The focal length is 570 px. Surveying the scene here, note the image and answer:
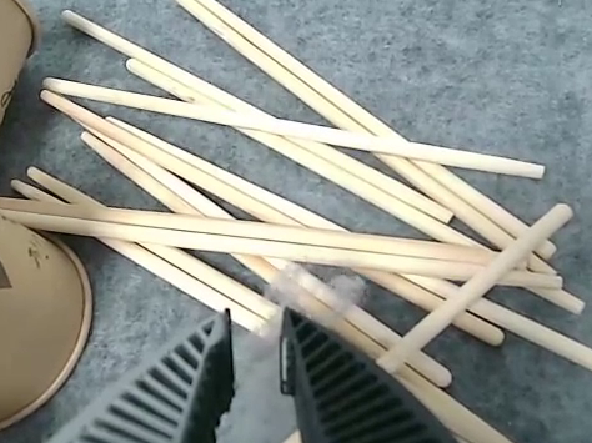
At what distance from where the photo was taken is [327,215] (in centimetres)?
19.6

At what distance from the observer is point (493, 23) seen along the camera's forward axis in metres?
0.218

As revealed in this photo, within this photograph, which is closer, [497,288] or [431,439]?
[431,439]

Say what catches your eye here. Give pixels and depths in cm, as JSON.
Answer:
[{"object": "wooden chopsticks", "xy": [305, 222], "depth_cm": 19.1}]

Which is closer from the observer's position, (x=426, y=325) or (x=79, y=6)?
(x=426, y=325)

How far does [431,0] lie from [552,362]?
142 millimetres

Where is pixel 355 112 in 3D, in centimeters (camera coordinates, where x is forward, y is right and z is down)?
(20.4, 2.1, -3.9)

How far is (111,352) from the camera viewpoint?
7.27 inches

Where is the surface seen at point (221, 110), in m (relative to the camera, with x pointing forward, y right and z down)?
(0.210, -0.028, -0.041)

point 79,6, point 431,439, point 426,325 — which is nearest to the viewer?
point 431,439

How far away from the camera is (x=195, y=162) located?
0.678 feet

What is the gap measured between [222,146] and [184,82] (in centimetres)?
3.1

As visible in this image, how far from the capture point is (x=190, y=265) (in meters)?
0.186

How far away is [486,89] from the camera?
8.16 inches

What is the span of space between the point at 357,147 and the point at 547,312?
0.079 meters

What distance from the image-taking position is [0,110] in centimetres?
22.0

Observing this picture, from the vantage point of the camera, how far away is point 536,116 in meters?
0.200

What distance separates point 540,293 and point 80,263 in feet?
0.492
